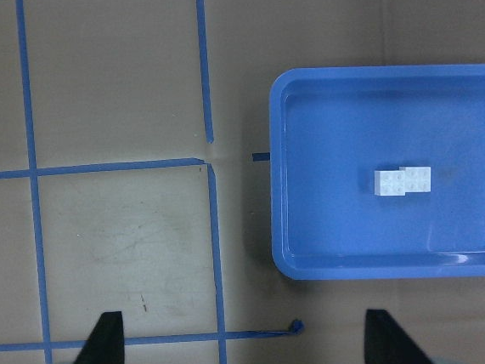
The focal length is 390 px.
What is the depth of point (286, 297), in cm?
53.3
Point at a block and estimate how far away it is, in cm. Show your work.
Position in the image: (389, 180)
Opposite edges: (375, 182), (403, 182)
Span in the image = 403 − 375 = 28 px
Actual span ≈ 3.5 cm
Depth = focal length × actual span ÷ span in the image = 390 × 3.5 ÷ 28 = 48.8 cm
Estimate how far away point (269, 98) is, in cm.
49.1
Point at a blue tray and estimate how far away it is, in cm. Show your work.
Position in the image: (344, 124)
Opposite edges: (377, 67), (380, 277)
Span in the image = √((380 − 377)² + (277 − 67)²) = 210 px
Actual span ≈ 26.4 cm
Depth = focal length × actual span ÷ span in the image = 390 × 26.4 ÷ 210 = 49.0 cm
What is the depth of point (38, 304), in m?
0.540
